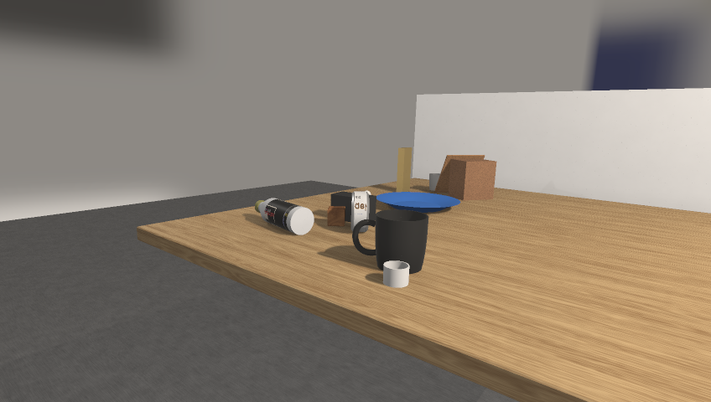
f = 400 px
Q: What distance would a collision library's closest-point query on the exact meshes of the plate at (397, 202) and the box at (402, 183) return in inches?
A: approximately 4 inches
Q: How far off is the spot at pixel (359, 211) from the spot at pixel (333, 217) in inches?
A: approximately 4 inches
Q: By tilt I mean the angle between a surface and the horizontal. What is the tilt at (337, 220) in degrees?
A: approximately 90°
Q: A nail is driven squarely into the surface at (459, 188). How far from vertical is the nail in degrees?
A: approximately 90°
